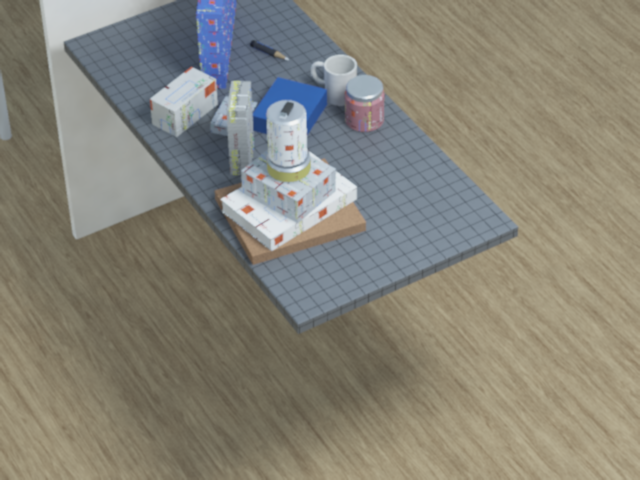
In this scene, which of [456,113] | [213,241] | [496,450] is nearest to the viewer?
[496,450]

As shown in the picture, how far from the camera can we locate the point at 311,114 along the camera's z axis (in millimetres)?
4001

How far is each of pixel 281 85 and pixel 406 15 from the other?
1.38 metres

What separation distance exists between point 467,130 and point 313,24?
851 millimetres

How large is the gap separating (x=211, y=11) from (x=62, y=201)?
1013 millimetres

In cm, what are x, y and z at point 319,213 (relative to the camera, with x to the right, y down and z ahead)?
(-0.1, -5.2, 377.3)

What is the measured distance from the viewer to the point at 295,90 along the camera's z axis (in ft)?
13.30

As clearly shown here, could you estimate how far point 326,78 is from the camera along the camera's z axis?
4.05 metres

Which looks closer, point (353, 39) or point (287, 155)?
point (287, 155)

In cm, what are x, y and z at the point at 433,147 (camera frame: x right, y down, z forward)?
(23.3, -19.0, 397.9)

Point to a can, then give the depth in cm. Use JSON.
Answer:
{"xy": [286, 134], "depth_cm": 365.2}

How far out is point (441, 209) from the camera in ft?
12.61

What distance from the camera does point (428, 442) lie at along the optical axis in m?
4.25

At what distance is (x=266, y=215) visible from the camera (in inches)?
147.86

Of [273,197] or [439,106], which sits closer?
[273,197]

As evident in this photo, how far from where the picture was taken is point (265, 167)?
3766 millimetres

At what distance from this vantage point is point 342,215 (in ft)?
12.46

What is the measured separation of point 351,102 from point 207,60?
1.093ft
